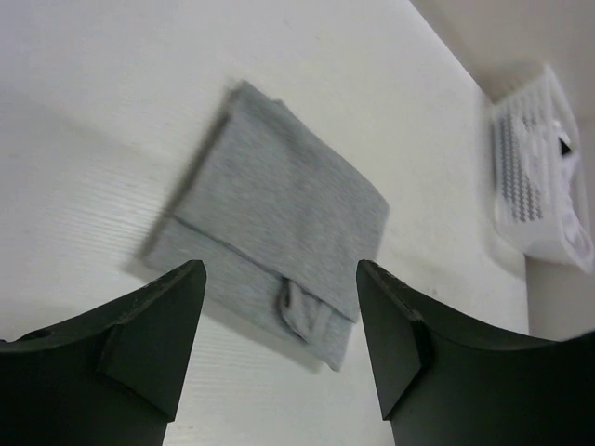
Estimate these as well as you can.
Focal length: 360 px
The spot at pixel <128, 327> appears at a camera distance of 3.2 inches.
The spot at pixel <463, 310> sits 20.7 inches from the camera.
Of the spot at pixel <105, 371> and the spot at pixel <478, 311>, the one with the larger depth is the spot at pixel <478, 311>.
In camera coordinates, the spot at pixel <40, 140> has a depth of 8.0 inches.
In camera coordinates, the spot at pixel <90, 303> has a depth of 8.3 inches.
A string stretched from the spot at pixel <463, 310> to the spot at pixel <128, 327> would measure 21.2 inches.
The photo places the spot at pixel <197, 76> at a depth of 11.0 inches.
